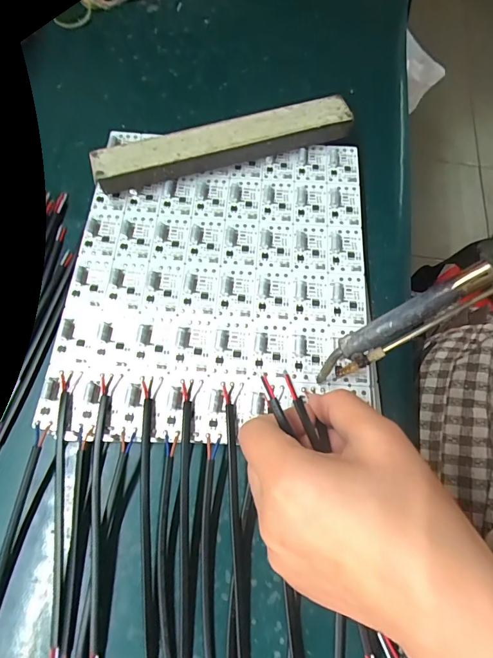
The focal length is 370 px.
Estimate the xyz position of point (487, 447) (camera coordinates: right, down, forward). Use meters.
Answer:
(0.159, 0.078, 0.245)

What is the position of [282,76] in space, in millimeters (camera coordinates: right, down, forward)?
(51, -350, 517)

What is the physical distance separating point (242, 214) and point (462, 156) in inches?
50.70

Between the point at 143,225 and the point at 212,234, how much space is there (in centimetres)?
5.2

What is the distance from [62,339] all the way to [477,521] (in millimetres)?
286

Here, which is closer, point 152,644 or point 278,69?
point 152,644

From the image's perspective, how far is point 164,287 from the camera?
0.851 ft

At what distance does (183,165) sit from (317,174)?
0.105 metres

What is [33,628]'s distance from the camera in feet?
0.662

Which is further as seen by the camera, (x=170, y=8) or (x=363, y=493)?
(x=170, y=8)

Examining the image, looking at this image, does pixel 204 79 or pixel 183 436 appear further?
pixel 204 79

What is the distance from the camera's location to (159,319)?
0.252 metres

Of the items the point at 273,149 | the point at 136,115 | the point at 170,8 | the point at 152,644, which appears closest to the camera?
the point at 152,644

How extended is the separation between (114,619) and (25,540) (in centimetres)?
6.9

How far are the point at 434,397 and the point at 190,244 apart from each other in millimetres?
213

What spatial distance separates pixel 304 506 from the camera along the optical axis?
5.89 inches

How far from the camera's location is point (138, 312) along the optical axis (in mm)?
253

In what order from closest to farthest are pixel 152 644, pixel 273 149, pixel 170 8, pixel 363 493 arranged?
pixel 363 493
pixel 152 644
pixel 273 149
pixel 170 8

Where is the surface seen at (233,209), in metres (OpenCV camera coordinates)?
(-0.010, -0.092, 0.286)

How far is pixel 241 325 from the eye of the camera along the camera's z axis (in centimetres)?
25.1

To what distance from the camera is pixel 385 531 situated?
14.1cm

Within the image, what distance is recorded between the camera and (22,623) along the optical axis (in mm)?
202

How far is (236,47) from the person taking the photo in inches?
15.18
